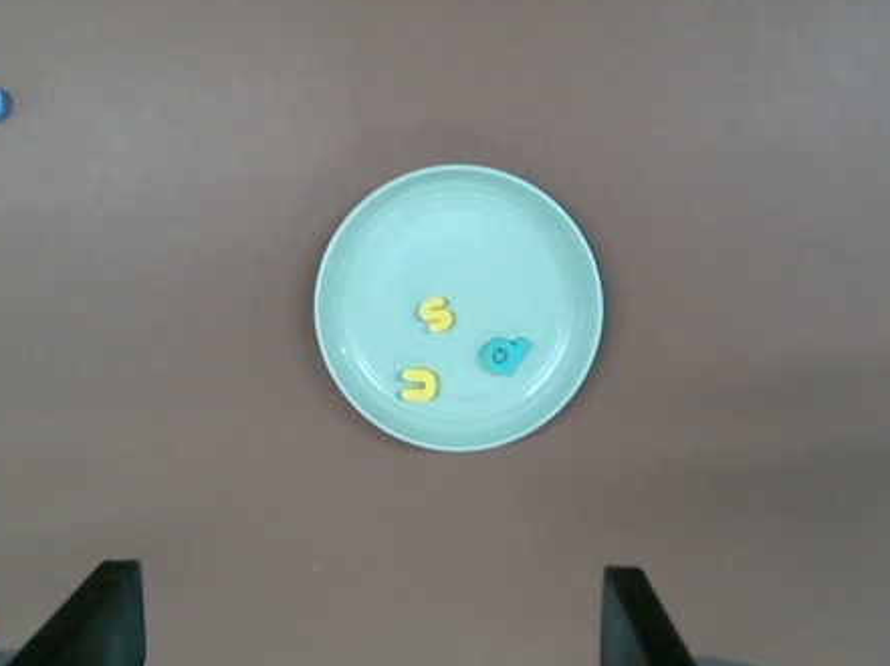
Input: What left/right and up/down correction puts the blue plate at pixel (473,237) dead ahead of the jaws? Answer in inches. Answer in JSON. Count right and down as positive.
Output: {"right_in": 1.7, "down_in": -2.3}
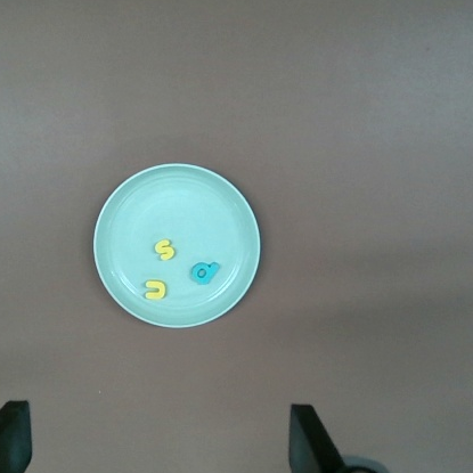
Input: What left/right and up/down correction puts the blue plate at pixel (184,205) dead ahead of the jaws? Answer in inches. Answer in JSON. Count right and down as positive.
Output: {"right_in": 0.1, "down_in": -2.9}
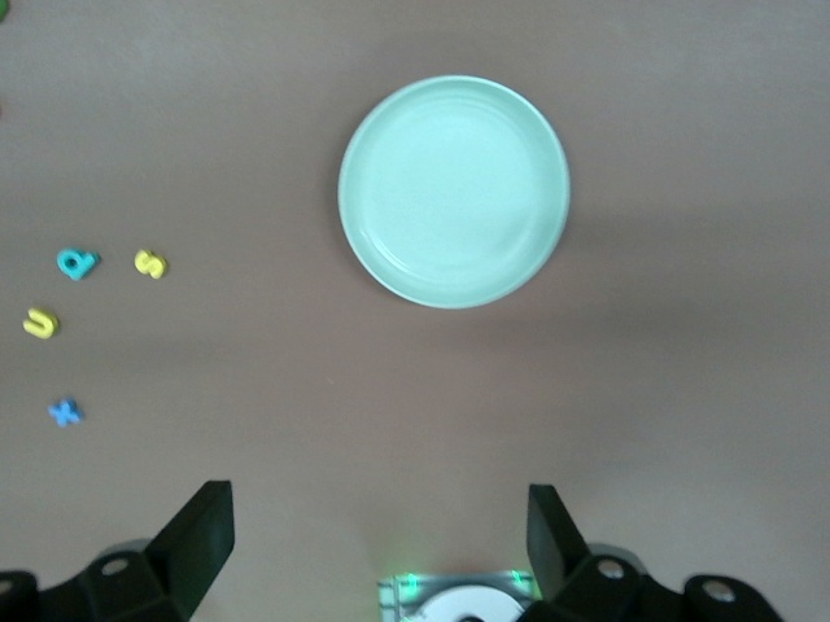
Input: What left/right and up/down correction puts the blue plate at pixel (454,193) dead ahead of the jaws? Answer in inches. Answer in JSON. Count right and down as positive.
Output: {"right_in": 1.8, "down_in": -5.2}
